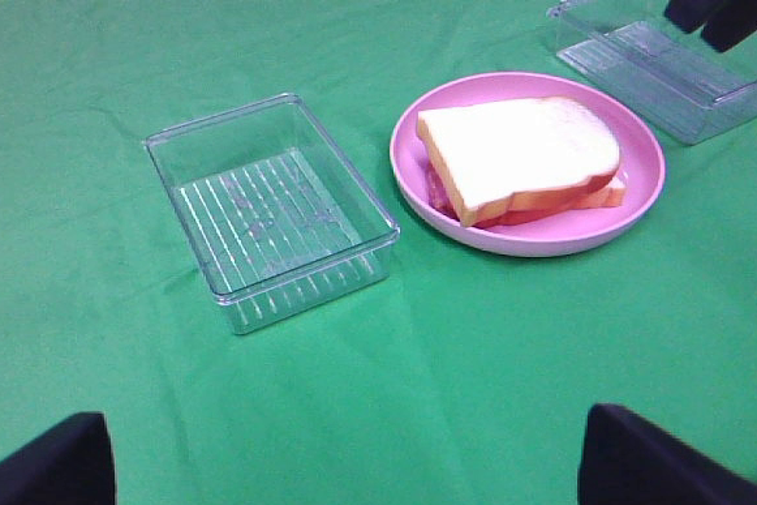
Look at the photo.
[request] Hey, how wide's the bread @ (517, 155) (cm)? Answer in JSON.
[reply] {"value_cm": 14.2}
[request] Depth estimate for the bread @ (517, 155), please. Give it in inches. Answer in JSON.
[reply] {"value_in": 19.3}
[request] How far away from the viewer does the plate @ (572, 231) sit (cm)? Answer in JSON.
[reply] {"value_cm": 48.4}
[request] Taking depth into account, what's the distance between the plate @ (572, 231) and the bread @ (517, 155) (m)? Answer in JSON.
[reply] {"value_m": 0.070}
